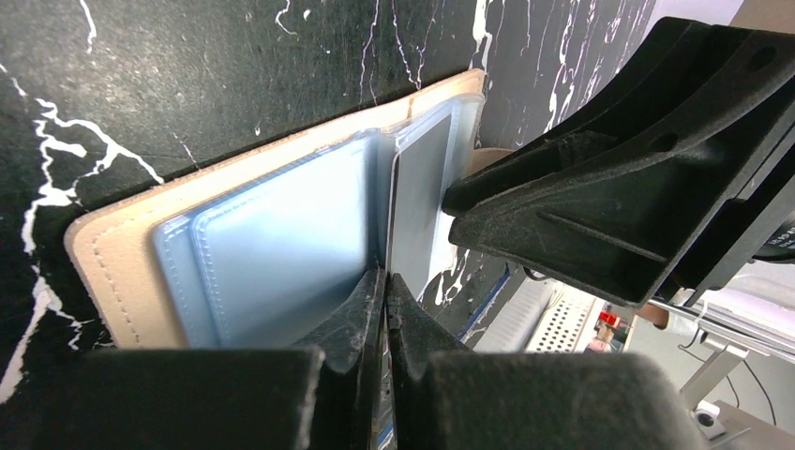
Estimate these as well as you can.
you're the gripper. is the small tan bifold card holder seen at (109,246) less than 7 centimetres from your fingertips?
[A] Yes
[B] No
[B] No
